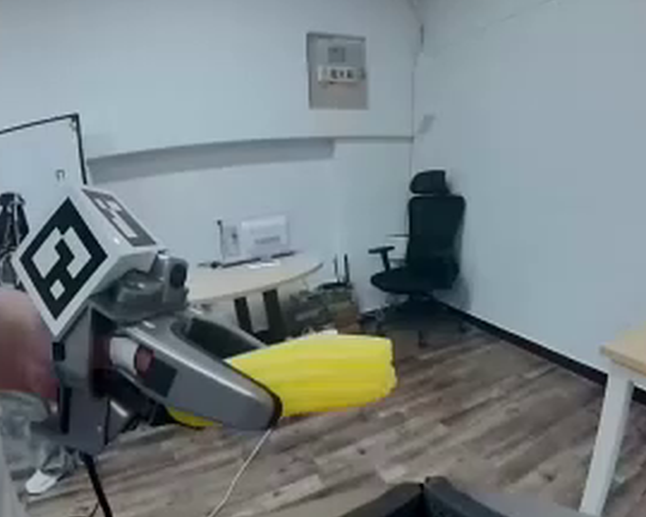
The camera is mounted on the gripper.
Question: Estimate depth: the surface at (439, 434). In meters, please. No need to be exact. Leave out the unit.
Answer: 1.5

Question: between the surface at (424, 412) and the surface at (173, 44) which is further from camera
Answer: surface at (173, 44)

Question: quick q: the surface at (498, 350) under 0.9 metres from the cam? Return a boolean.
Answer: false

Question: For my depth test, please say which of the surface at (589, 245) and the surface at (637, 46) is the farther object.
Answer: surface at (589, 245)

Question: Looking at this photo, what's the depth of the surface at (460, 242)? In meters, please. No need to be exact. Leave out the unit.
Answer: 2.5

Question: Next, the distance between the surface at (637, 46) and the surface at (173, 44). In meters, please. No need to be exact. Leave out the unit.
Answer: 2.6

